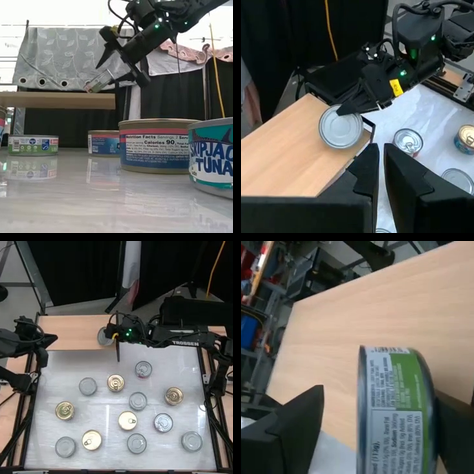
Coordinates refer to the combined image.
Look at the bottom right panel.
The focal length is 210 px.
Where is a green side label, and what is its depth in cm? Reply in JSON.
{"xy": [397, 410], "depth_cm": 8.4}
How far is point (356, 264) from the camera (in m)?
2.423
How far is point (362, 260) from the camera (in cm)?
233.3
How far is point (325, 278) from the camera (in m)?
2.071
